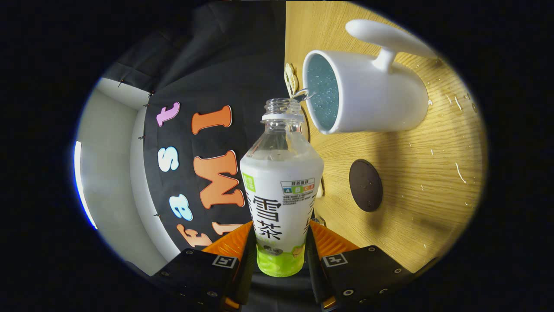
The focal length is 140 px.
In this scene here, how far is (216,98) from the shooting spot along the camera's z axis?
80.5 cm

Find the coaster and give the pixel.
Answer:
(365,185)

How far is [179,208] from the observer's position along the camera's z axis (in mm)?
806

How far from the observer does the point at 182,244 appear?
0.828 m

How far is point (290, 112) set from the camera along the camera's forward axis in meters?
0.088

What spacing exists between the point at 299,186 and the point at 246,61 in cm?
117.5

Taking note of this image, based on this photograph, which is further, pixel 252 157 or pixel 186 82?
pixel 186 82

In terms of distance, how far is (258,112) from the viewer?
2.603 ft

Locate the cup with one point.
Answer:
(364,93)

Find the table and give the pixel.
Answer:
(415, 186)

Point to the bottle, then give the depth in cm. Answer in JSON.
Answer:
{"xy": [281, 190], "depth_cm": 8.0}

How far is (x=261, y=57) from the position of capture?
793mm

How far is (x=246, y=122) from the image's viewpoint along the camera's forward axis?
0.793m

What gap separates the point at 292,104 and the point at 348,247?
0.127 metres

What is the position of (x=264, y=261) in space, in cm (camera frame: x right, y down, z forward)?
(-1.7, 12.0, 11.1)

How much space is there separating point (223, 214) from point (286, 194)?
2.842 feet

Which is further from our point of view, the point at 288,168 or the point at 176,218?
the point at 176,218

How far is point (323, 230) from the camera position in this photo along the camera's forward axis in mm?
111

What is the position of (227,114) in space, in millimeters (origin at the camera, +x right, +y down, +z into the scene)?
(-337, -336, 799)

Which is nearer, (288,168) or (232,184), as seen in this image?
(288,168)

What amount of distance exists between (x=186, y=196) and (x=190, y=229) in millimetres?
330

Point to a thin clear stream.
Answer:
(303, 93)
